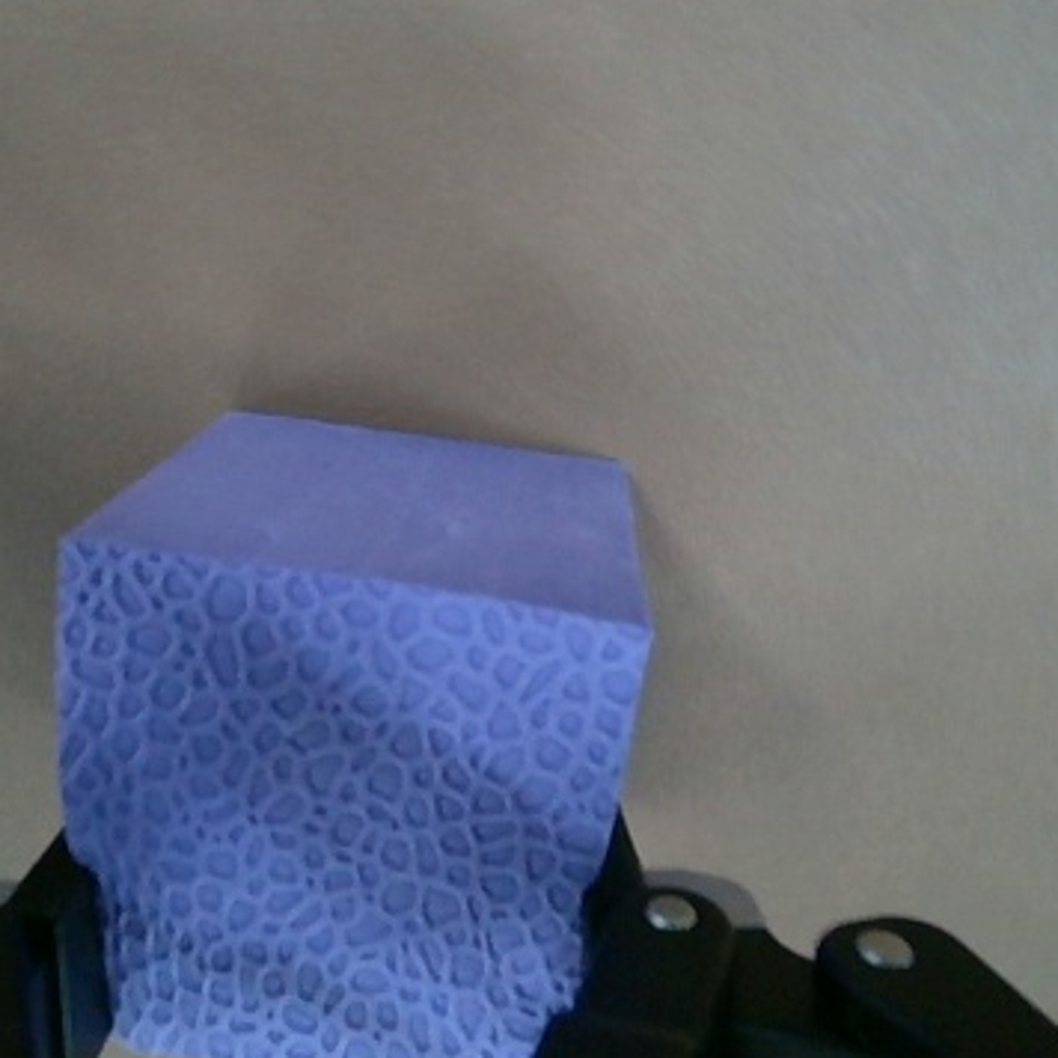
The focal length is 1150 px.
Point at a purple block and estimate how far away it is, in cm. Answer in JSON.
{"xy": [352, 652], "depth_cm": 11.3}
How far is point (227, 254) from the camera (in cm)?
17.0
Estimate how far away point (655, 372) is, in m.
0.17
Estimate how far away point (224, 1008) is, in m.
0.12
